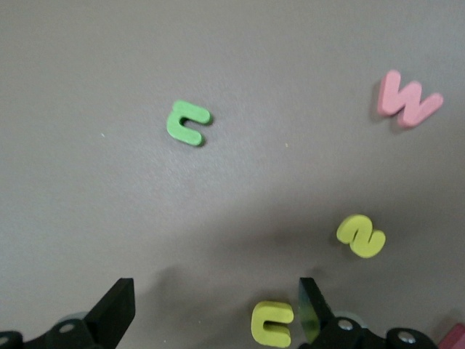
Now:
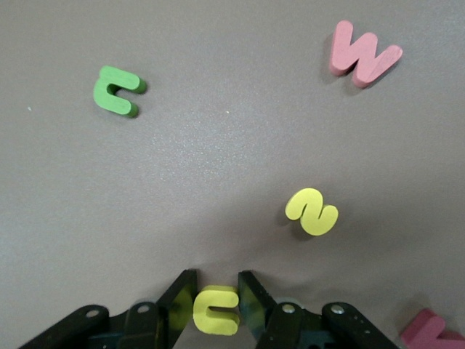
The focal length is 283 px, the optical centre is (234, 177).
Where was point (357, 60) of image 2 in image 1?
[404, 106]
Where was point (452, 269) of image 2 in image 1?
out of view
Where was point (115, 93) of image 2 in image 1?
[183, 123]
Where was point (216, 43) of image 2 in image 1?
[277, 84]
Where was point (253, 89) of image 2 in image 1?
[309, 125]
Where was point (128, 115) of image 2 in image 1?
[196, 145]
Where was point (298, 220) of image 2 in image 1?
[349, 243]
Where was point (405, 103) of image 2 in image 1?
[443, 143]
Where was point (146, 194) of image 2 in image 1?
[210, 215]
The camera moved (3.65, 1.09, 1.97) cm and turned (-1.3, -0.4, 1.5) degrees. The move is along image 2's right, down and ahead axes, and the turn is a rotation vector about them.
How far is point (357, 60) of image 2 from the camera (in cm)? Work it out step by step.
In image 1: (404, 106)
Lens distortion: small
With the camera's turn undone = (404, 106) rotated by (1.3, 0.4, -1.5) degrees = (406, 94)
Parallax in x = 406 - 357 = 49 px
Pixels from centre = 406 - 234 = 172 px
Depth = (focal length * move right - pixels from centre * move ahead) / parallax = (283 * 3.65 - 172 * 1.97) / 49 = (1032.95 - 338.84) / 49 = 694.11 / 49 = 14.2 cm
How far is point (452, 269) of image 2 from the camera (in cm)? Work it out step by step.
In image 1: out of view, so can't triangulate
Depth ≈ 14.2 cm
